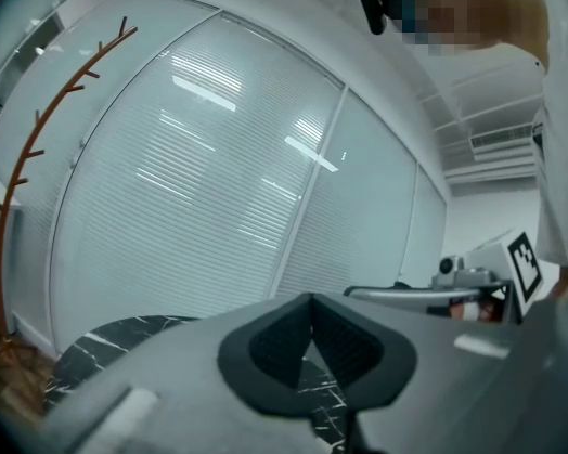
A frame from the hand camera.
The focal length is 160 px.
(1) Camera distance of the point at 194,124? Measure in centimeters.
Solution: 64.5 centimeters
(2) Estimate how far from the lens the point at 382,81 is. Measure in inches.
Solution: 46.1 inches
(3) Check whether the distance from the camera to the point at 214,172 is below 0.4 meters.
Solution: no
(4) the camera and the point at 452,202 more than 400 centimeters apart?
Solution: no
